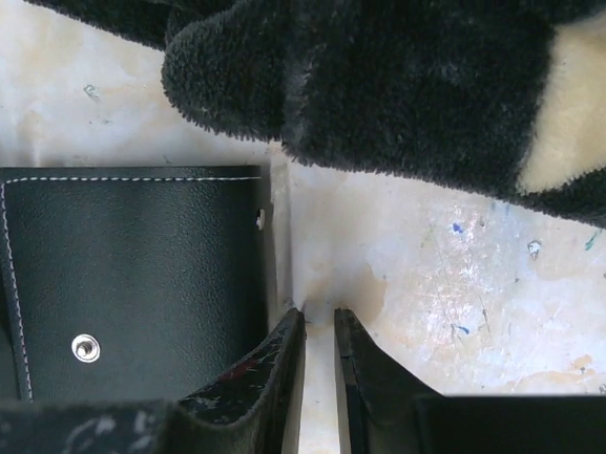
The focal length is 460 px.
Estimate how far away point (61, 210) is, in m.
0.128
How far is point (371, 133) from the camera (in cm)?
8.4
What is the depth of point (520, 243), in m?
0.146
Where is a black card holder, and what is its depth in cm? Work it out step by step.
Position in the image: (130, 241)
Edges: (5, 284), (264, 282)
Apparent size = √((264 - 5)² + (284 - 282)²) = 259 px
Actual size ≈ 7.6 cm
Depth = focal length × actual size / apparent size = 460 × 7.6 / 259 = 13.5 cm
